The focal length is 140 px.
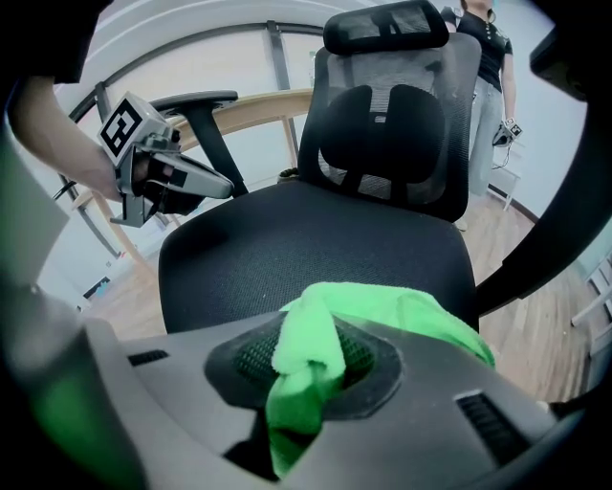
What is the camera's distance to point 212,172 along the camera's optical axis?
168mm

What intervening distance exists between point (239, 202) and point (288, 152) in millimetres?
1460

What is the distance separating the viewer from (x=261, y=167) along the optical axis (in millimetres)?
1450

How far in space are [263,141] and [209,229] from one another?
146.4 centimetres

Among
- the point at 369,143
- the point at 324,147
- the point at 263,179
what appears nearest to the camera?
the point at 369,143

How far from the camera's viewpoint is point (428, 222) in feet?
0.732

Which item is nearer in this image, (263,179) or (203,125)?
(203,125)

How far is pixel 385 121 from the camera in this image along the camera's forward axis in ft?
0.857

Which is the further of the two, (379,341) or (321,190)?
(321,190)

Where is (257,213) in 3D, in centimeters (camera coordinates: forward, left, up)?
(28.5, 10.1, 5.8)

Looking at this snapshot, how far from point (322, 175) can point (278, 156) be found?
1.261m

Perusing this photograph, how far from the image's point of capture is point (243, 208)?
30.7 centimetres

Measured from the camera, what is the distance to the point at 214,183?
0.153 meters

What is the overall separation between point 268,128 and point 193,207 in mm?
1505

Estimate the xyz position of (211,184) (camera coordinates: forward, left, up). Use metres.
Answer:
(0.151, 0.116, 0.071)

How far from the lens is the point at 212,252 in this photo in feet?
0.679

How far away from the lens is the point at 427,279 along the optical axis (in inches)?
5.07
